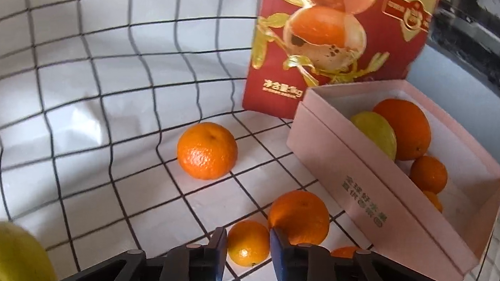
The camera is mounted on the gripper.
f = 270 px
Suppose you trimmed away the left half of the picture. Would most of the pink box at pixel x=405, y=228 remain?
yes
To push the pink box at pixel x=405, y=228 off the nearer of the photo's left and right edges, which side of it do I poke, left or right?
left
